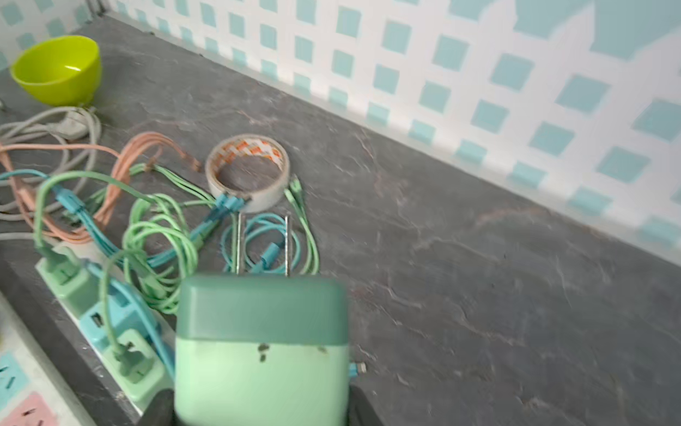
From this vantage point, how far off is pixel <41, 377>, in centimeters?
I'd estimate 22.9 cm.
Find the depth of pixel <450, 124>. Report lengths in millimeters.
479 mm, roughly.
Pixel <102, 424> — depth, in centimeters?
24.3 cm from the camera.
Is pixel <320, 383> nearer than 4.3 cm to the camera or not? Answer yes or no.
No
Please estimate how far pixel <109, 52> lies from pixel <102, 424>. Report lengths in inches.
I'd say 20.8 in.
